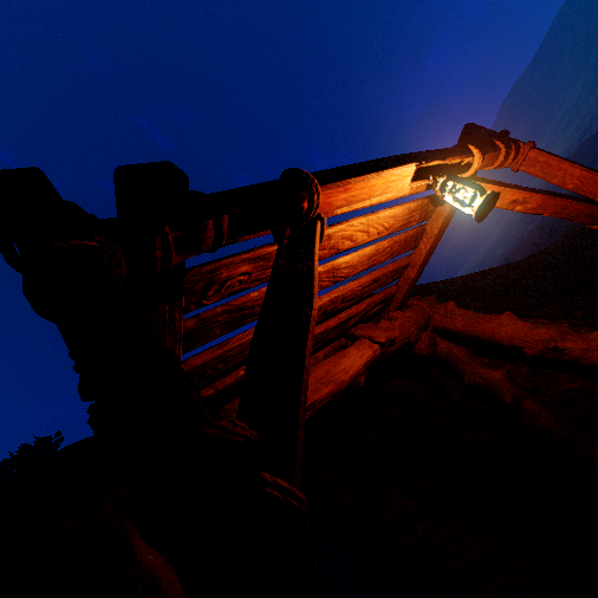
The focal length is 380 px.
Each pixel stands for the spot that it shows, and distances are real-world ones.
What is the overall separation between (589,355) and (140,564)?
4.85 meters

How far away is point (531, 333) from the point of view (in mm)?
4761

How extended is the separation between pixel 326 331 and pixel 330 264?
1.04m

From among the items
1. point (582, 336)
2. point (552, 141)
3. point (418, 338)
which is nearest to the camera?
point (582, 336)

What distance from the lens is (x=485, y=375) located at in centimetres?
530

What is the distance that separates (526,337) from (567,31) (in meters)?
106

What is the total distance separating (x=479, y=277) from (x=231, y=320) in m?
7.25

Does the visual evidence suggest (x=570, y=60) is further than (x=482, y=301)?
Yes

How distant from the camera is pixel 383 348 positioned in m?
4.72

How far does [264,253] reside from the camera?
2692 millimetres

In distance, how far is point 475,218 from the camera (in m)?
2.89

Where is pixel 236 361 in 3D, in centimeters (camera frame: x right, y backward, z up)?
(-55, -326, -55)

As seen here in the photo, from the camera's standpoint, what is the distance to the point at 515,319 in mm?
4933

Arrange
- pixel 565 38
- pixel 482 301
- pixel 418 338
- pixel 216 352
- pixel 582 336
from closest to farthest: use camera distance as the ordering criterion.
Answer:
pixel 216 352 < pixel 582 336 < pixel 418 338 < pixel 482 301 < pixel 565 38

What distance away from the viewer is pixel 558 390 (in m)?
4.94

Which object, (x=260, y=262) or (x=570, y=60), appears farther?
(x=570, y=60)

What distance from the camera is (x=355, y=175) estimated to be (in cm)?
243

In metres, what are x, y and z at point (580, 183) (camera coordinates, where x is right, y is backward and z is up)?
(2.90, -4.15, 1.17)

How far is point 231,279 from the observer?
2587 millimetres

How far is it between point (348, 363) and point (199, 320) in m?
2.26

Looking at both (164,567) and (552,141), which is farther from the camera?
(552,141)

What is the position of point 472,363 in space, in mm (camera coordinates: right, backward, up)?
(2444, -5438, -934)

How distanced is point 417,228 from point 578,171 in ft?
5.29
